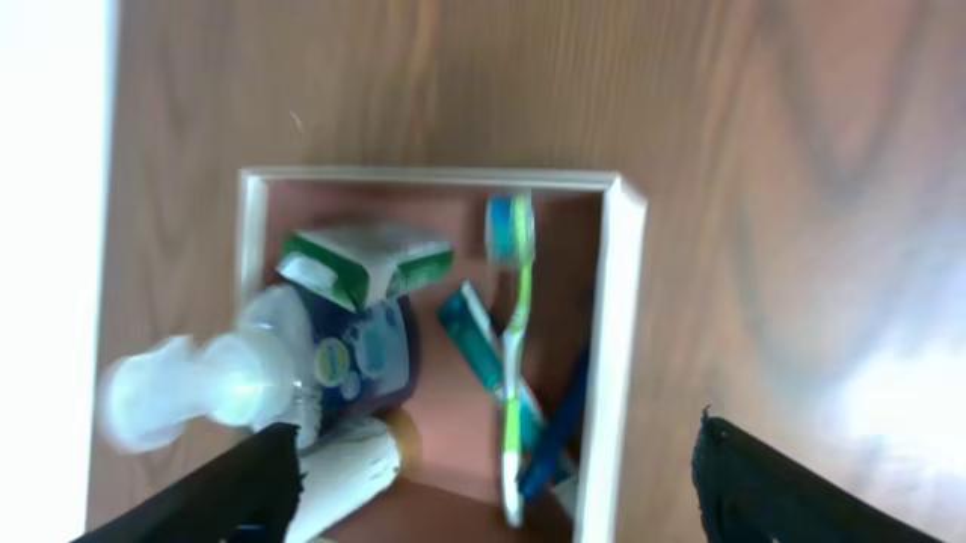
Quick one: fingertip distance to the bottle at [313, 364]? Answer in cm. Just the number. -> 16
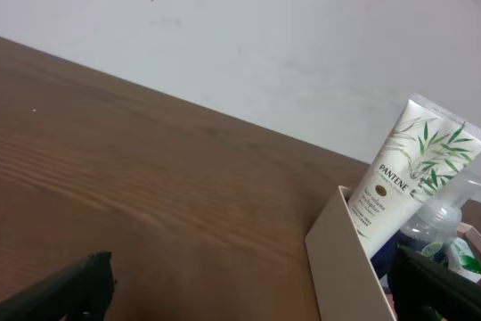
Quick one: fingertip distance to the bottle at [428, 233]? Answer in cm. Just the number. -> 27
